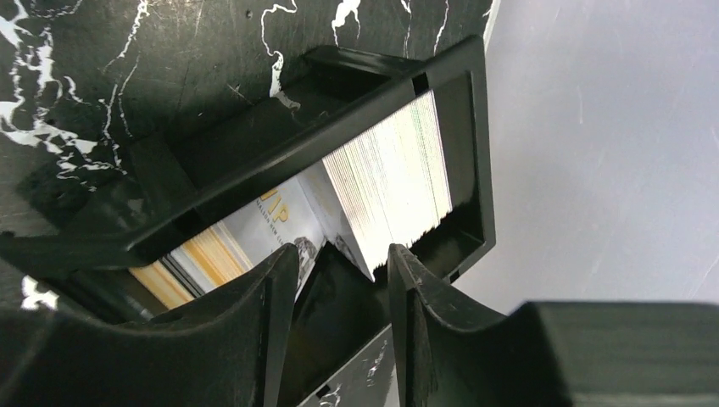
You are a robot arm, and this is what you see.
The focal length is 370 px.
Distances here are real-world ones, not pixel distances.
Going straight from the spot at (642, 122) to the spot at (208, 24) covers 240 mm.
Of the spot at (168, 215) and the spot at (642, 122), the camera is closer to the spot at (168, 215).
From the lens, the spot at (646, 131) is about 213 mm away.
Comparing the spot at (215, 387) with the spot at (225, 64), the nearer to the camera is the spot at (215, 387).
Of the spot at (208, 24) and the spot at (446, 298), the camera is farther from the spot at (208, 24).
